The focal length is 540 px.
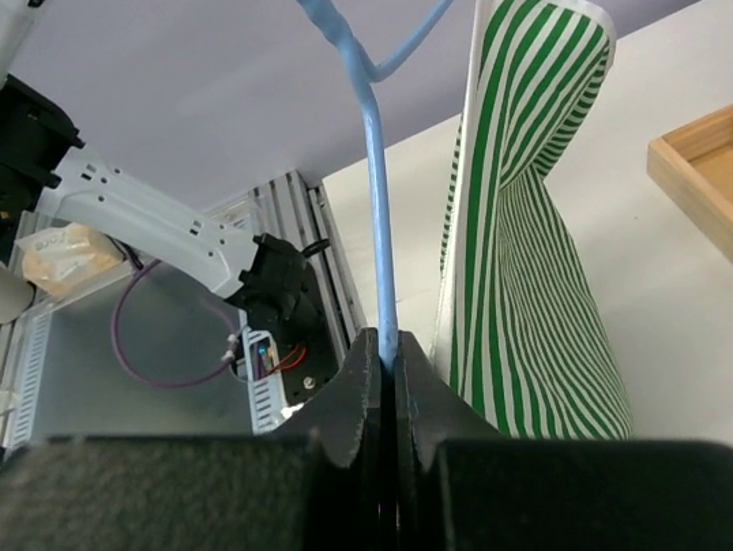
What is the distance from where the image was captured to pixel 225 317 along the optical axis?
756mm

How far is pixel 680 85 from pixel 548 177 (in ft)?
0.75

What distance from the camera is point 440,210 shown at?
72.1cm

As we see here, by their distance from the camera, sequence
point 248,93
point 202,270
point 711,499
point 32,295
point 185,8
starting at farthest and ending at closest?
point 32,295 > point 248,93 > point 185,8 > point 202,270 > point 711,499

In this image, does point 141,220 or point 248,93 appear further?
point 248,93

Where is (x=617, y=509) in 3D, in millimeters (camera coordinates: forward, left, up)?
(31, -15, -14)

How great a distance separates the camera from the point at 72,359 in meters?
0.82

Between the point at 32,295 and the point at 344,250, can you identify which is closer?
the point at 344,250

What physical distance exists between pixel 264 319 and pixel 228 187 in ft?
1.18

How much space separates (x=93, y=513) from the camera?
0.03 meters

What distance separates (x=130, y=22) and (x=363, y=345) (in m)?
0.69

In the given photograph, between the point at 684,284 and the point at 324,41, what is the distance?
1.804 ft

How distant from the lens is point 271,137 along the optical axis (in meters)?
0.83

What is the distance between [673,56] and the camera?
0.72m

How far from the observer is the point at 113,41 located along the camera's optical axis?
2.227ft

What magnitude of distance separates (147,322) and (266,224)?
0.748 feet

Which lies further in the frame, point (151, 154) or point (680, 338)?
point (151, 154)

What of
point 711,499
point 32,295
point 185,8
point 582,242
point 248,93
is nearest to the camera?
point 711,499

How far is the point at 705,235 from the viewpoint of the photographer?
55.7cm

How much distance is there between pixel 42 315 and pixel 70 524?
1030 mm

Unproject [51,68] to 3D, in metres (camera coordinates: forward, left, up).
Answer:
(0.688, 0.398, 0.261)

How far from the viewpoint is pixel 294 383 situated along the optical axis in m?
0.64

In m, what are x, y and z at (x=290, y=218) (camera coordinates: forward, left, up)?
(0.824, 0.115, 0.087)
